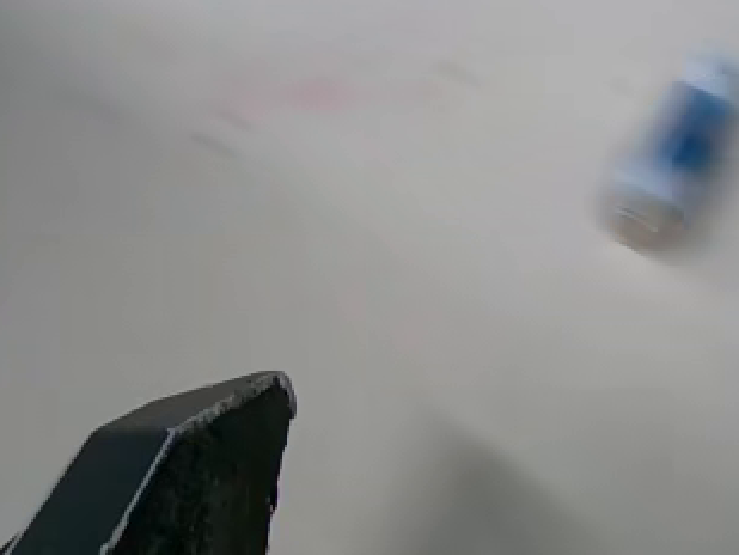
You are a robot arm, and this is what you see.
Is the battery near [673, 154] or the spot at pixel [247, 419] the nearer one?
Checking the battery near [673, 154] against the spot at pixel [247, 419], the one with less depth is the spot at pixel [247, 419].
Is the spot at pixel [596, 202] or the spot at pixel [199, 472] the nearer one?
Checking the spot at pixel [596, 202] against the spot at pixel [199, 472], the one with less depth is the spot at pixel [199, 472].
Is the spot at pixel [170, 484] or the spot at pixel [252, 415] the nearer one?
Checking the spot at pixel [170, 484] against the spot at pixel [252, 415], the one with less depth is the spot at pixel [170, 484].
